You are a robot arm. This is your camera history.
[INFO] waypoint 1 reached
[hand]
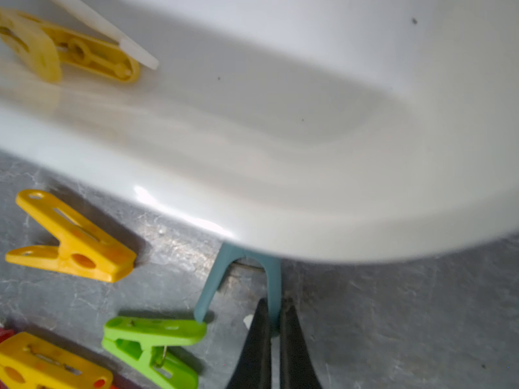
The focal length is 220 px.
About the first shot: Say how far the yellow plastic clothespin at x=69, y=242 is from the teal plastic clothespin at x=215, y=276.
6.3 centimeters.

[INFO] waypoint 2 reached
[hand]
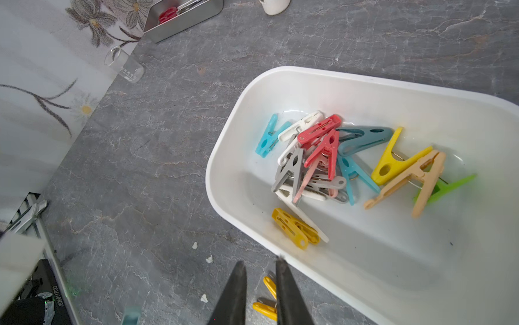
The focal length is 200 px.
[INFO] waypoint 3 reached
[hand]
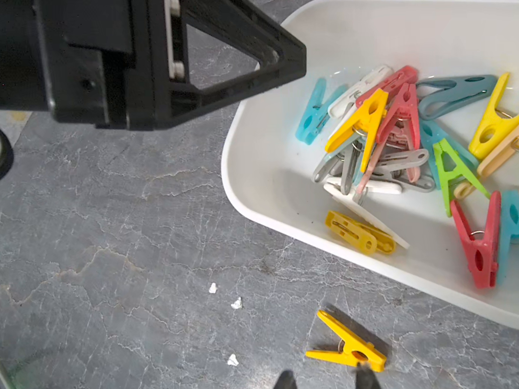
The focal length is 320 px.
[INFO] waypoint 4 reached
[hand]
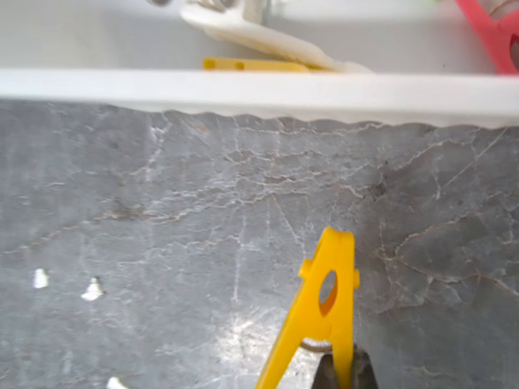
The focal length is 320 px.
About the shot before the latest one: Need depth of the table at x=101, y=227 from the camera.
41.3 centimeters.

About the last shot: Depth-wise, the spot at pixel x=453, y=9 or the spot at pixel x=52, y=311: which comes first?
The spot at pixel x=453, y=9.

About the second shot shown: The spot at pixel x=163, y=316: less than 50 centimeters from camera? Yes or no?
Yes.

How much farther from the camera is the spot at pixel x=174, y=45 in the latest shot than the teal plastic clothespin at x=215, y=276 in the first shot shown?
5.0 centimeters.

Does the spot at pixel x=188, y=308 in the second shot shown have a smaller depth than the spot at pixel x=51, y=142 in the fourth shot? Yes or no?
No.

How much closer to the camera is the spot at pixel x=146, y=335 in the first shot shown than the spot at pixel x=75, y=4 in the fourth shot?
4.7 centimeters.

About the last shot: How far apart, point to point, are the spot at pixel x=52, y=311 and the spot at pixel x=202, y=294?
8.0 centimeters.

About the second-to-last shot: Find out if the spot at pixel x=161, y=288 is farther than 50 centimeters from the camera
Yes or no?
No.

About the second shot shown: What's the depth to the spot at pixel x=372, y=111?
20.1 centimeters.

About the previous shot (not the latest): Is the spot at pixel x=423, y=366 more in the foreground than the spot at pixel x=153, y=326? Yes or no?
Yes.

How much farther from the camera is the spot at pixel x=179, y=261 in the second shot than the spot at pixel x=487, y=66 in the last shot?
17.8 centimeters.

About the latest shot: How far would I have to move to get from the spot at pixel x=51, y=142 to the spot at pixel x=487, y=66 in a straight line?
19.4 centimeters.

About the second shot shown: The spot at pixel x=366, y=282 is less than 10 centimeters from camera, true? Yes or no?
No.

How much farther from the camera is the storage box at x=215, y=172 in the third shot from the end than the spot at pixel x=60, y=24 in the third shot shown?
10.6 centimeters.

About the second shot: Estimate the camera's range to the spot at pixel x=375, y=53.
25.3 centimeters.

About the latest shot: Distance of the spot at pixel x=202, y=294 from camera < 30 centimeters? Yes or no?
Yes.

